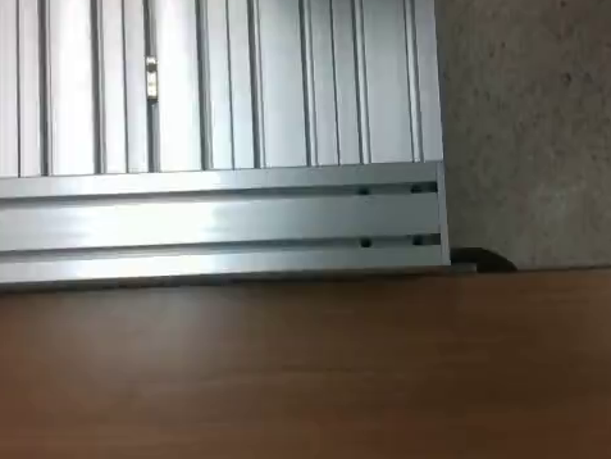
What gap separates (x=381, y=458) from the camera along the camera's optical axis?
0.484 m

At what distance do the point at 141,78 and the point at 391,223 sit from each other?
165mm

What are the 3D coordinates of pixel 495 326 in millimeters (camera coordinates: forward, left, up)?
(496, -118, -61)

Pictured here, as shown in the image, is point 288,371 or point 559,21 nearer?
point 288,371

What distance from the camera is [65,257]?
0.436 metres

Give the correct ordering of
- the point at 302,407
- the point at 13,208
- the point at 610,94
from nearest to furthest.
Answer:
the point at 13,208 → the point at 302,407 → the point at 610,94

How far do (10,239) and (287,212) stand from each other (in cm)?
15.5

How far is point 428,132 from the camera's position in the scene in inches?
17.68

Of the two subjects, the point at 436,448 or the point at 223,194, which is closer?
the point at 223,194

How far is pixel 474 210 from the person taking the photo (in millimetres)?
1249

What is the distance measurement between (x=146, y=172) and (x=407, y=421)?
0.721ft

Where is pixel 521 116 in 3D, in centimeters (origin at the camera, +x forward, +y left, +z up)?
(126.9, -34.6, 18.1)

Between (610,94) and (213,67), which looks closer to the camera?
(213,67)

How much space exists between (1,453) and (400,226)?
277mm

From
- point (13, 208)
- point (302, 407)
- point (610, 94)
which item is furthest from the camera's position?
point (610, 94)

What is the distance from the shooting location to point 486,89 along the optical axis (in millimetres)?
1272

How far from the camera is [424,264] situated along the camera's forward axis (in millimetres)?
441

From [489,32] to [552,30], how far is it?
10.1 centimetres

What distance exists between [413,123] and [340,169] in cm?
5.1

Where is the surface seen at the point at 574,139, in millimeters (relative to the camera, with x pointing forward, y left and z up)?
(1270, -428, 144)

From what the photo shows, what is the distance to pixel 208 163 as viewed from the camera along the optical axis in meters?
0.448

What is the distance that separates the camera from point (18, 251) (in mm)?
434

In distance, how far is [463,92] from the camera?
4.164 ft
